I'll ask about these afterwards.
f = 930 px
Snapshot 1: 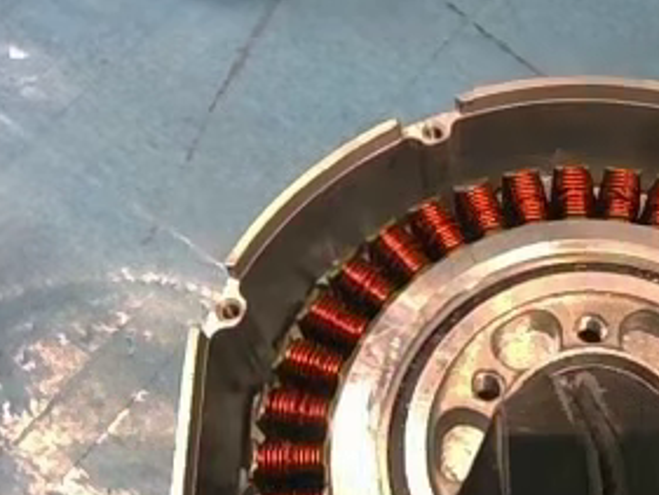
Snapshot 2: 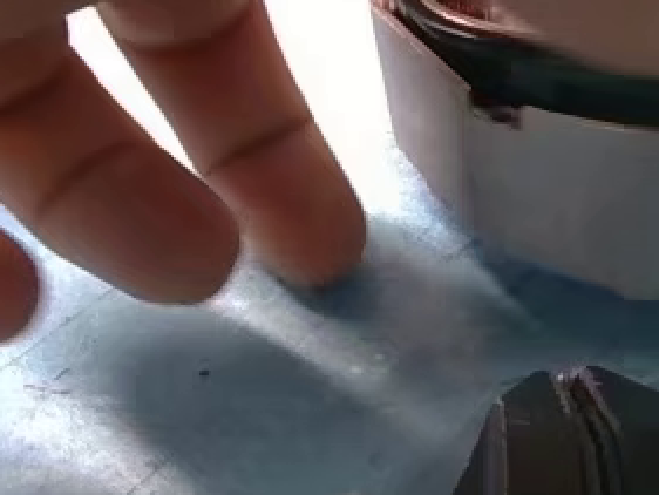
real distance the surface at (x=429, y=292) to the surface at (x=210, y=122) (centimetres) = 4
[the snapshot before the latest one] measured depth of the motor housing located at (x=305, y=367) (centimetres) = 12
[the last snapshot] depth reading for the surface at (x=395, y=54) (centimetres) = 13
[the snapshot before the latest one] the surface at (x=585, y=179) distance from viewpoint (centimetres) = 12
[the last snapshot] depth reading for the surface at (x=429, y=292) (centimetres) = 13
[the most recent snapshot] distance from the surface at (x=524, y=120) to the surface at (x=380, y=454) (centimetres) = 4
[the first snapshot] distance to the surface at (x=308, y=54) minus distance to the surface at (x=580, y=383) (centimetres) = 7
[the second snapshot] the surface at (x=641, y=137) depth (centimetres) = 10
